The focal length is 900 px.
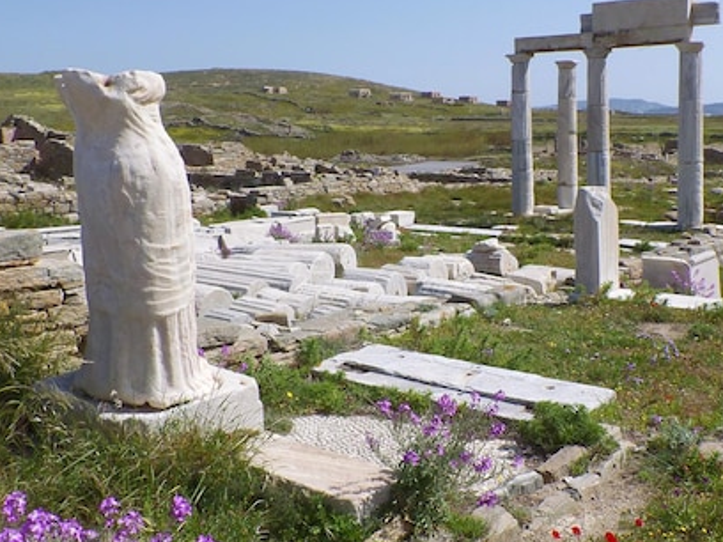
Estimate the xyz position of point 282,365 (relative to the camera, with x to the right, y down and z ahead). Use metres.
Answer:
(-0.68, 0.82, 7.80)

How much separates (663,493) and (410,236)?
488 inches

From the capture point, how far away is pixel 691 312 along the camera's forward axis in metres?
10.8

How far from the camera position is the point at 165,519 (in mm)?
4277

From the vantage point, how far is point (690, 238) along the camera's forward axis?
1742 cm

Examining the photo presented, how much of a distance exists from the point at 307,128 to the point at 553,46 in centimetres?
4859

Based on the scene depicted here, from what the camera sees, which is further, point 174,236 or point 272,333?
point 272,333

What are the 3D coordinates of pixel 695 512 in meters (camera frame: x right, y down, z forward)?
(1.89, 1.37, 4.93)

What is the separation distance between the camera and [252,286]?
34.6 feet

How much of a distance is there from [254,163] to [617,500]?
22.8m

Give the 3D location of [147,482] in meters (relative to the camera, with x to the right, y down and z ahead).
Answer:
(-1.09, 1.08, 4.63)

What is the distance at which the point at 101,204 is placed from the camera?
496cm

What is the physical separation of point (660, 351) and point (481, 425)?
3142mm

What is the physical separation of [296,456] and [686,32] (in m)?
17.8

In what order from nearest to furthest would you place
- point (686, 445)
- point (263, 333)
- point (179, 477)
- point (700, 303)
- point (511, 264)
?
point (179, 477)
point (686, 445)
point (263, 333)
point (700, 303)
point (511, 264)

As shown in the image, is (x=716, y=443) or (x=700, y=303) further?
(x=700, y=303)

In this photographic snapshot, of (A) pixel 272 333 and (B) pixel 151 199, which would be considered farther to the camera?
(A) pixel 272 333

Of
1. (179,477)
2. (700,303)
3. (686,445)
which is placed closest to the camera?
(179,477)

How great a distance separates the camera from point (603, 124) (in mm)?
22248

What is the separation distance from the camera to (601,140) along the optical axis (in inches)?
866

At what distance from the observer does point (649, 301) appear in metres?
11.0

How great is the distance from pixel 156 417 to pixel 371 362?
3187 mm

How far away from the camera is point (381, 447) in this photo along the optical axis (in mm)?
6088
